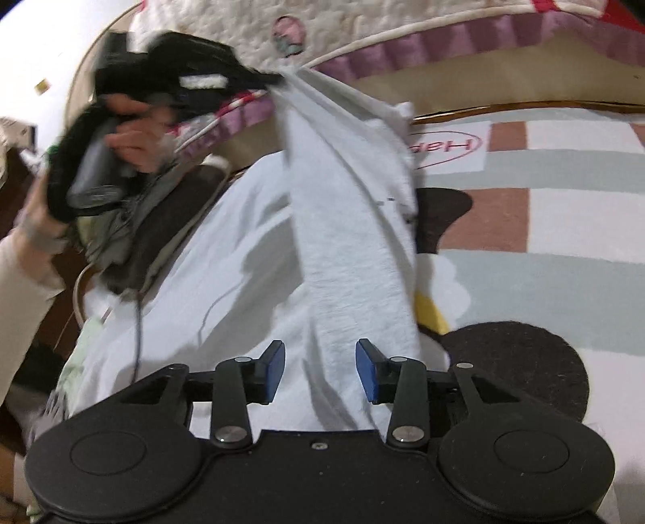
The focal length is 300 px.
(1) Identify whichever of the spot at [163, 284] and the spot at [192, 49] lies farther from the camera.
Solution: The spot at [163, 284]
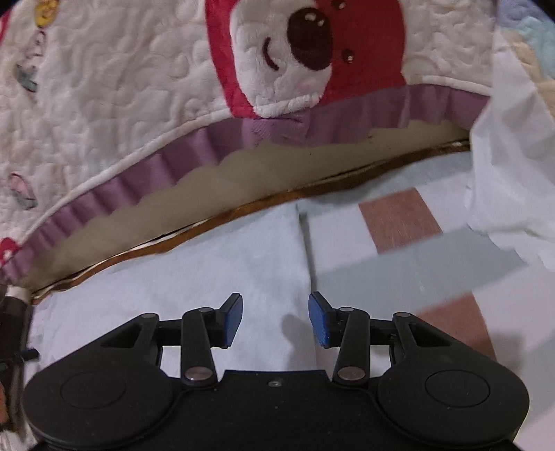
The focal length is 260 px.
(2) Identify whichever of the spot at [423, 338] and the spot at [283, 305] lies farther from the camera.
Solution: The spot at [283, 305]
